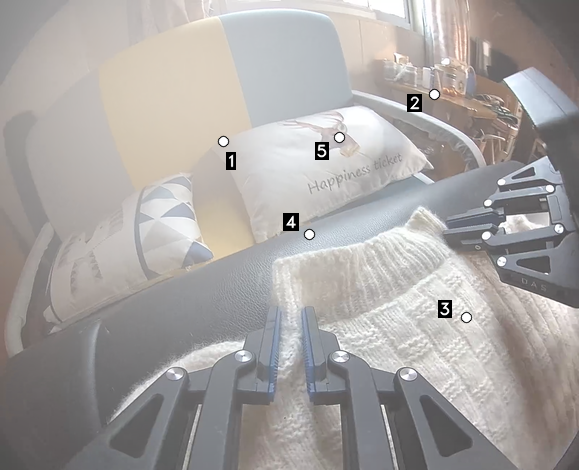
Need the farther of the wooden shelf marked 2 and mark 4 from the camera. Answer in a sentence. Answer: The wooden shelf marked 2 is farther.
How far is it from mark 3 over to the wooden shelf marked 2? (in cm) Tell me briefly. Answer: Around 103.5 centimetres, point to point.
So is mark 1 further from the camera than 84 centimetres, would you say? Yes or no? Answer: no
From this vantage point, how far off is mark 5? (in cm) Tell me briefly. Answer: Looks like 47.2 centimetres.
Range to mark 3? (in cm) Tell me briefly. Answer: Estimated at 10.2 centimetres.
